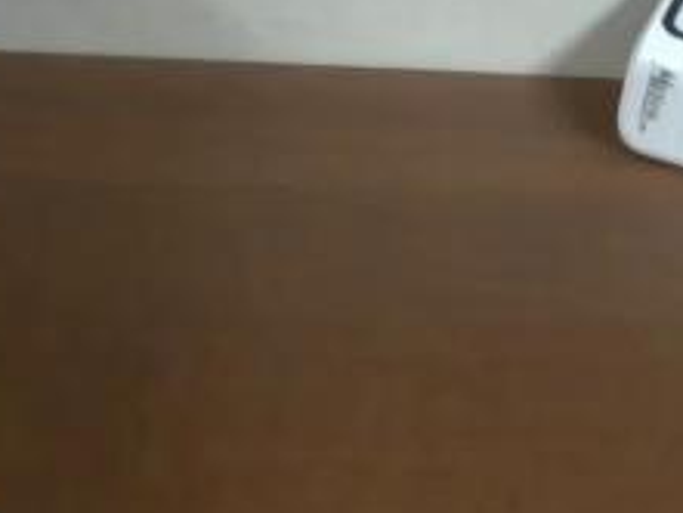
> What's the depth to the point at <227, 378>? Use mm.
about 382 millimetres
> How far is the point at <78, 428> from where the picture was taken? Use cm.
about 36.2 centimetres
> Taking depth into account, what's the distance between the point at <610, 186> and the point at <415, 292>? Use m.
about 0.140 metres
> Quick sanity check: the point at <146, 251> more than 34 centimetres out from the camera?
yep
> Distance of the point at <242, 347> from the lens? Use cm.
about 39.8 centimetres
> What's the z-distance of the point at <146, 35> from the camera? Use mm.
about 630 millimetres
